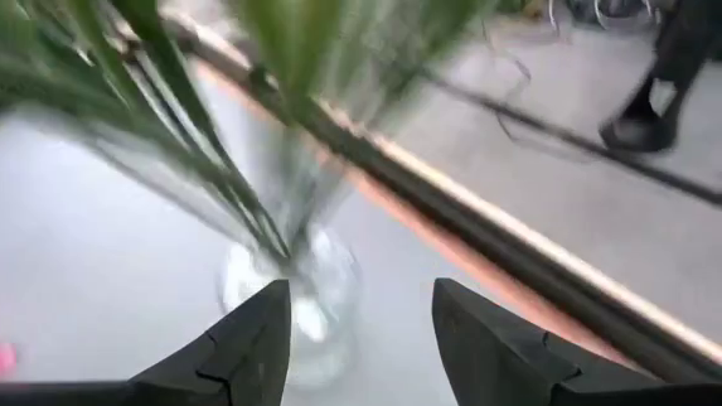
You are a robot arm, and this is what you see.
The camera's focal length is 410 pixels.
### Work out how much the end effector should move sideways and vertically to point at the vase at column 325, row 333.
left: 1.0 cm and down: 8.4 cm

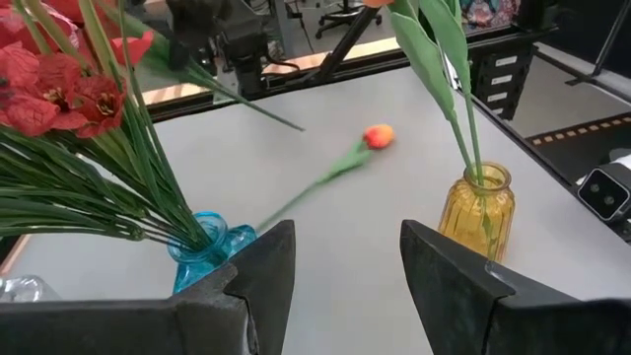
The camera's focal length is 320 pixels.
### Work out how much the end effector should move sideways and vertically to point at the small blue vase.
left: 10.0 cm and down: 8.2 cm

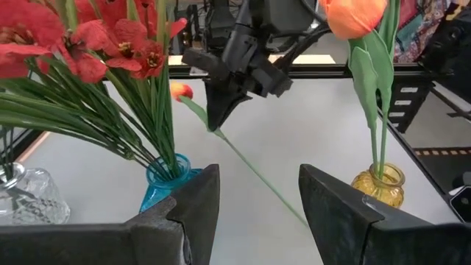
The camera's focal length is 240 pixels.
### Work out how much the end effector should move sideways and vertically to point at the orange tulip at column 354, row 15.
right: 5.8 cm and up: 7.4 cm

